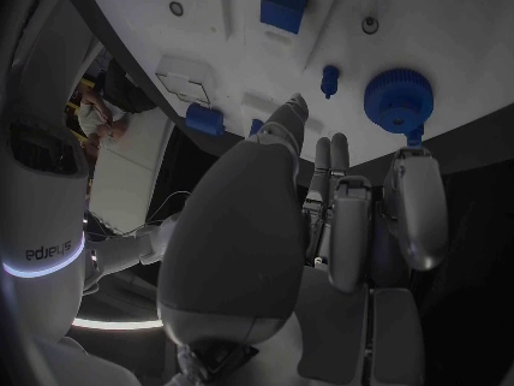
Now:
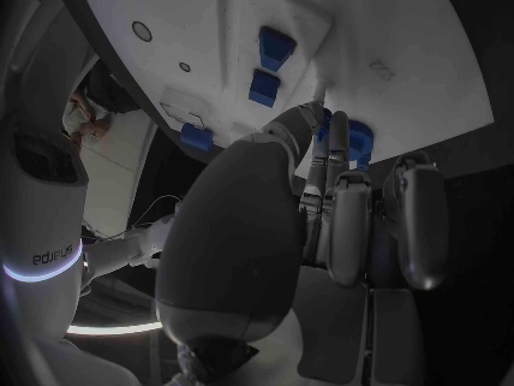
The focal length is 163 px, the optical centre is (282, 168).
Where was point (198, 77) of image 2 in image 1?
[194, 20]
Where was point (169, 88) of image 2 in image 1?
[167, 55]
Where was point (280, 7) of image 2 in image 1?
out of view
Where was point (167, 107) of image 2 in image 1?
[164, 78]
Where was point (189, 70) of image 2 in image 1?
[181, 12]
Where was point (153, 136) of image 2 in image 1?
[169, 135]
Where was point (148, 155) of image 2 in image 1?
[165, 154]
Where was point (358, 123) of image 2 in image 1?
[415, 74]
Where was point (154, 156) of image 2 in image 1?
[171, 155]
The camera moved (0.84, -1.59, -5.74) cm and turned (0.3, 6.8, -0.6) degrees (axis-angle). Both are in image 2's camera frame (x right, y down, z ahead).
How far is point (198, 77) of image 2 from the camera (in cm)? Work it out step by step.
In image 1: (194, 20)
Lens distortion: too large to triangulate
Depth by eye ≈ 14.3 cm
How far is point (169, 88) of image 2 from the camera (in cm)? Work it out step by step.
In image 1: (167, 55)
Lens distortion: too large to triangulate
Depth by eye ≈ 18.5 cm
